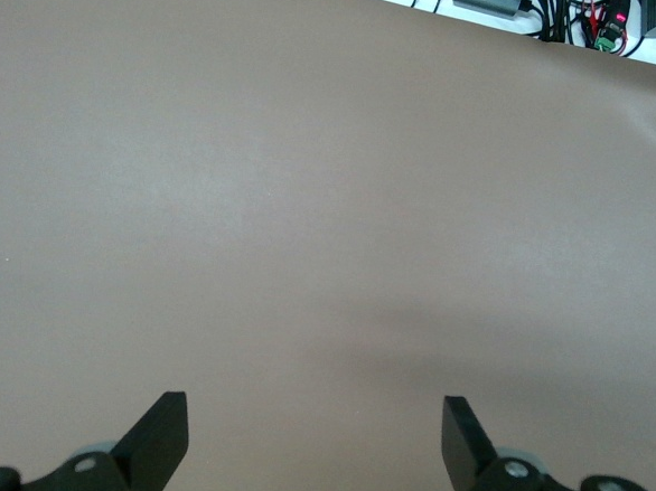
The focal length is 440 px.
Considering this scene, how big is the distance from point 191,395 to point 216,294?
154 millimetres

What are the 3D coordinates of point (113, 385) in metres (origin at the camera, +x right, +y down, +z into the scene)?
(-0.315, 0.206, 0.639)

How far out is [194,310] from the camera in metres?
0.639

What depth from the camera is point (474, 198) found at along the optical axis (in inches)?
25.21

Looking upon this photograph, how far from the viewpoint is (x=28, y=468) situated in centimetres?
63.9

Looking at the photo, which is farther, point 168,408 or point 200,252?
point 200,252

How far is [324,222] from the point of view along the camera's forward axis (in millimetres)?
639

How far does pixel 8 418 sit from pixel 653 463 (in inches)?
38.41

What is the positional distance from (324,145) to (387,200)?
0.123 metres

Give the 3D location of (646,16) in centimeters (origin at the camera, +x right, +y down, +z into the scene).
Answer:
(46.8, -33.7, 62.6)

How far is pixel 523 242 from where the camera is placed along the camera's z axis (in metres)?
0.642

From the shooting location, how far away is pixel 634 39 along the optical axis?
637 millimetres

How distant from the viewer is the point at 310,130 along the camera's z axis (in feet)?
2.093

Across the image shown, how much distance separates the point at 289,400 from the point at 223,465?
0.456 ft

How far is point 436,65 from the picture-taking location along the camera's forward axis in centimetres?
63.9

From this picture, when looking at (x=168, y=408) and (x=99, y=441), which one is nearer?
(x=168, y=408)

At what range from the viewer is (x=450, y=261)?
64.1 cm

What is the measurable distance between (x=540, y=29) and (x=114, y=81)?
63.0 cm

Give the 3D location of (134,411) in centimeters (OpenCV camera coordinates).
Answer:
(-28.4, 24.5, 63.9)

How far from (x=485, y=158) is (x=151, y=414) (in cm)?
61.2
